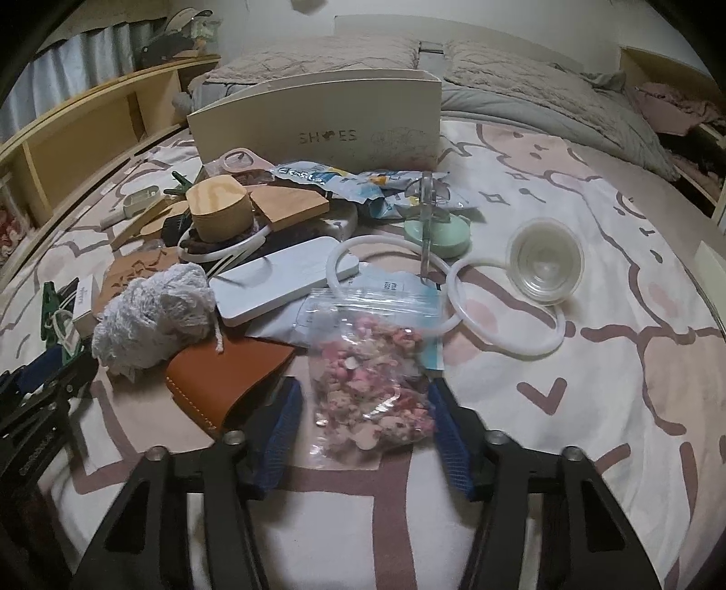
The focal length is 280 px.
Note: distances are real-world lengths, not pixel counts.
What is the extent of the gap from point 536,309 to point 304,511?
0.541ft

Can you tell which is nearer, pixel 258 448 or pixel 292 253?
pixel 258 448

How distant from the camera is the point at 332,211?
0.201m

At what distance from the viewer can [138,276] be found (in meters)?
0.153

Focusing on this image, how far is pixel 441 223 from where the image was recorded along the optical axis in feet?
0.631

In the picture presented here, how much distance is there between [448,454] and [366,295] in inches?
3.50

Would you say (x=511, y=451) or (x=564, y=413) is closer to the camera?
(x=511, y=451)

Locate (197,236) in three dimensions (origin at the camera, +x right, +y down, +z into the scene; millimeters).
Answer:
(-122, -55, 172)

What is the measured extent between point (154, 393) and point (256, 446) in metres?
0.092

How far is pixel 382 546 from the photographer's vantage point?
74 millimetres

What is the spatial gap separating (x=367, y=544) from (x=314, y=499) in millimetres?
27

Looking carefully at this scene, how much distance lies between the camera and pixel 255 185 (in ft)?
0.683

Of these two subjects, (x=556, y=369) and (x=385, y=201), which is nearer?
(x=556, y=369)

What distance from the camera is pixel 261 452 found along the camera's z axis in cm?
6.7

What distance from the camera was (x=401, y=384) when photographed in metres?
0.111

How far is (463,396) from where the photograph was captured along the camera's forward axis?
11.6cm

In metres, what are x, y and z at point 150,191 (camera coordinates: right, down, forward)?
(-0.333, -0.186, 0.308)
